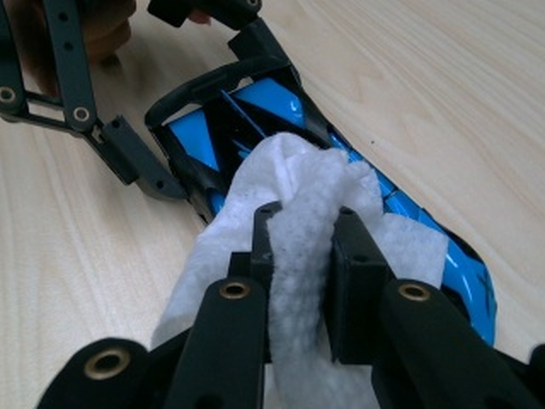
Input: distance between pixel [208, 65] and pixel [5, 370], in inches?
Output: 6.9 inches.
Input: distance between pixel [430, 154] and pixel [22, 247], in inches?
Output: 7.3 inches.
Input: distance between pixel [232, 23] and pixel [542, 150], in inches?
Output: 6.1 inches.
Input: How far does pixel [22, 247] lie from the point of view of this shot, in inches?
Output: 6.0 inches.
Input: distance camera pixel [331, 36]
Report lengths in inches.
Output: 9.0 inches.
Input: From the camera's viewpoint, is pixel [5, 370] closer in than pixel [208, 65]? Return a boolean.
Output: True
